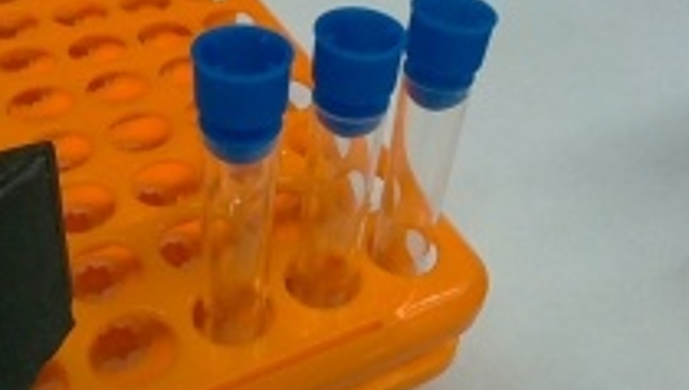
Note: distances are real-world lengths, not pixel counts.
Point <290, 139> and point <103, 214> are 56 millimetres apart.
The depth at point <67, 31> is 232 millimetres.
The distance from the camera to point <346, 109> is 127 millimetres.
Point <290, 139> sits 206 millimetres from the camera.
Point <503, 362> has a depth from the camera of 217 millimetres.
Going straight from point <224, 136> to point <346, 109> covers 23 millimetres.
Between point <283, 316> and point <67, 31>, the distance is 132 millimetres.
